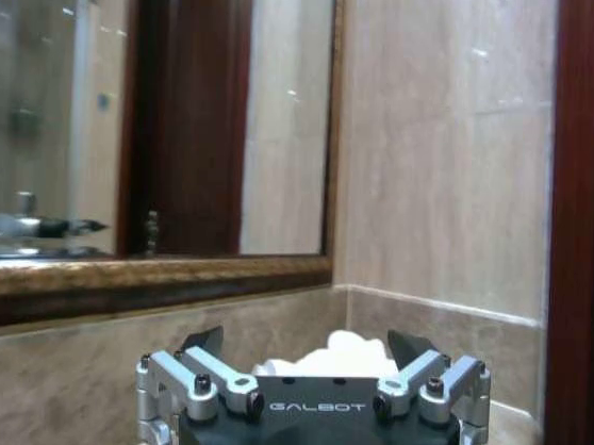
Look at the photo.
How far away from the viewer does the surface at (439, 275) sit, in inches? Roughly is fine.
27 in.
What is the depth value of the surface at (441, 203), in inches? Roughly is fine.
27 in.
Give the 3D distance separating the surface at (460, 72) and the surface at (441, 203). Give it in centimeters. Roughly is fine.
20 cm.
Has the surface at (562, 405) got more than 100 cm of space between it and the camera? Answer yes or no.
No.
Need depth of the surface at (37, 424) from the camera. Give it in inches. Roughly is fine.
12 in.
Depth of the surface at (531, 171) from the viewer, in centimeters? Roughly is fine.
61 cm.
